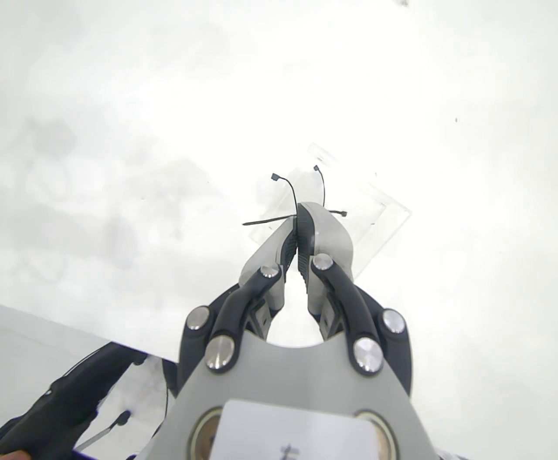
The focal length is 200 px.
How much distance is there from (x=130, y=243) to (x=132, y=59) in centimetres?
18.7

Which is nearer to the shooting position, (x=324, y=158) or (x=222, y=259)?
(x=324, y=158)

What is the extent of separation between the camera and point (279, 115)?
0.180 metres

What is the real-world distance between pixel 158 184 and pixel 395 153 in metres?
0.237

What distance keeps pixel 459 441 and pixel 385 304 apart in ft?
0.589

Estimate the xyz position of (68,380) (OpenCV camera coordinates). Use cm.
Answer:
(-67.9, 49.2, 57.2)

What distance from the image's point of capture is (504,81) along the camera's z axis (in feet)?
0.513

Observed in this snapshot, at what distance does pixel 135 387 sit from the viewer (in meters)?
1.109

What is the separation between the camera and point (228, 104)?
184 mm

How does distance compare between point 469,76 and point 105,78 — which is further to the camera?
point 105,78

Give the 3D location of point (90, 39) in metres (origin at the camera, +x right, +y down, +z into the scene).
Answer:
(-0.203, -0.174, 0.190)

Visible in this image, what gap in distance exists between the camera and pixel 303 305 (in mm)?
205

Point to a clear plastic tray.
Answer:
[379, 204]

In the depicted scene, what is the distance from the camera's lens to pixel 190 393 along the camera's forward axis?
0.052 meters

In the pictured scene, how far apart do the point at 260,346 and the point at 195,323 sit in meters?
0.026

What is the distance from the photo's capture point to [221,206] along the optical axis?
199mm

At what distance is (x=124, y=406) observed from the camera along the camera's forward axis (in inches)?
44.61
